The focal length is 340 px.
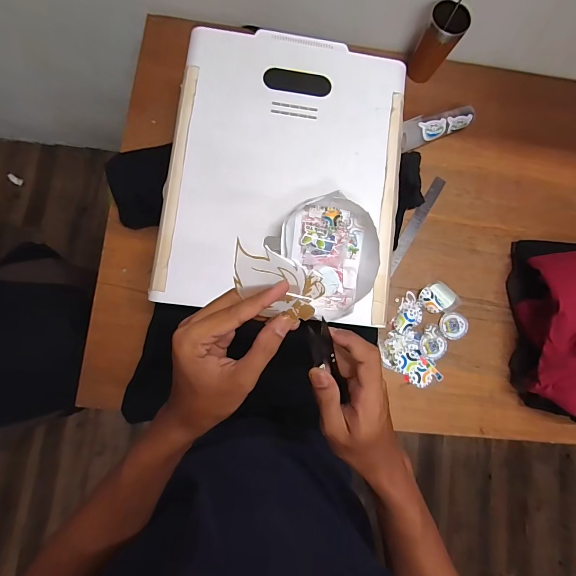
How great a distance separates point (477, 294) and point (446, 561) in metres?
0.561

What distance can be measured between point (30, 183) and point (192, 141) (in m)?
1.397

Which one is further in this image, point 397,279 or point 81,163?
point 81,163

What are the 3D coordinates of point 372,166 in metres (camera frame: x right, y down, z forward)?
(0.152, -0.217, 0.607)

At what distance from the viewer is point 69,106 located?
1.583 meters

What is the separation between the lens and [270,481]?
391mm

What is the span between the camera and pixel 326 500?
0.384 metres

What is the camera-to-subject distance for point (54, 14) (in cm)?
137.1

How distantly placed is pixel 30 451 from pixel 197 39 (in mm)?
1565

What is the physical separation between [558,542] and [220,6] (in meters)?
2.980

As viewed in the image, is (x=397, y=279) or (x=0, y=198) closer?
(x=397, y=279)

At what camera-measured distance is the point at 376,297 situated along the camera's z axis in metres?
0.588

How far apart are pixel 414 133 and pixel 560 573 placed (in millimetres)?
1971

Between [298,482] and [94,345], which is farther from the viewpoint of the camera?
[94,345]

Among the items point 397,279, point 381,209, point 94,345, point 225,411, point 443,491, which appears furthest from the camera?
point 443,491

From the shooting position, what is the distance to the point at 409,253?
0.771m

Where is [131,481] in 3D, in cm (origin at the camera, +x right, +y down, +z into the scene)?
(-13.7, 17.0, 29.6)

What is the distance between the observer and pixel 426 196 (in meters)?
0.793

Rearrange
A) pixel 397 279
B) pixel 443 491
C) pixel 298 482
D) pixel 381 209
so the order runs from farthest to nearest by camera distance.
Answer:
pixel 443 491, pixel 397 279, pixel 381 209, pixel 298 482

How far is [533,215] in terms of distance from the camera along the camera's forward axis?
824 mm

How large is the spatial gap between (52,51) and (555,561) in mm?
3085

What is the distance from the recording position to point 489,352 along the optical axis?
75.6 centimetres

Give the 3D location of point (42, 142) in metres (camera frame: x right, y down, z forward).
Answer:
(-1.156, -0.684, 1.594)
